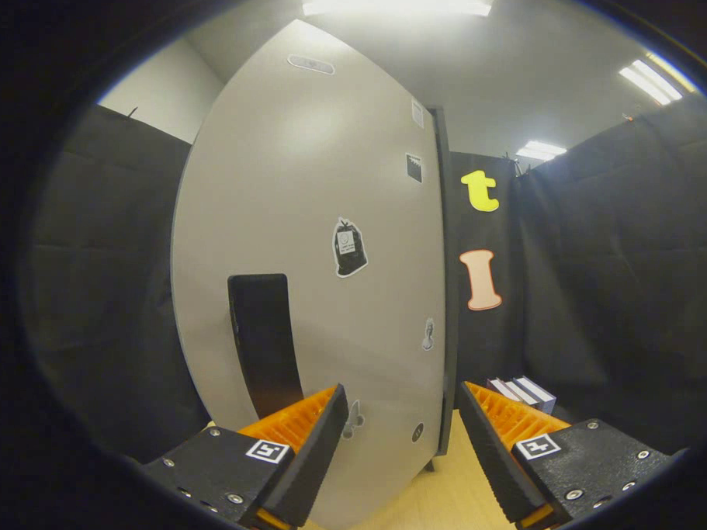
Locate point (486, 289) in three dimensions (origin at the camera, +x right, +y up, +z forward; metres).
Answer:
(0.600, -0.127, 1.040)

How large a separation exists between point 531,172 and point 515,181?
0.128 metres

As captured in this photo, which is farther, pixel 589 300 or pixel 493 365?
pixel 493 365

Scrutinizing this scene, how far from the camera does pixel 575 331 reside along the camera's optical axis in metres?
0.689

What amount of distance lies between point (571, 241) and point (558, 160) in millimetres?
460

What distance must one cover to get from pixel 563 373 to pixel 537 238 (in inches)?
28.60

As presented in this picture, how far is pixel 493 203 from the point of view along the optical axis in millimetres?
1121

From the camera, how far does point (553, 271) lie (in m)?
0.848

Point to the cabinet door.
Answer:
(306, 246)

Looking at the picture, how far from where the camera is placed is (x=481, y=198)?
3.742 feet

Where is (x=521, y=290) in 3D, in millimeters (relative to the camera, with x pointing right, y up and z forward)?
(777, -131, 998)

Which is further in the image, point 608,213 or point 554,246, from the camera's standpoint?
point 554,246

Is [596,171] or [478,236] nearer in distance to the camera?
[596,171]

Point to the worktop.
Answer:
(446, 503)

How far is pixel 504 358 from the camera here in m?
0.952

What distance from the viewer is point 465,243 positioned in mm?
1111

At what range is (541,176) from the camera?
92.3cm

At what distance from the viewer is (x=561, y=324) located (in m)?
0.766

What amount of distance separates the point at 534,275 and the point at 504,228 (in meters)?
0.310
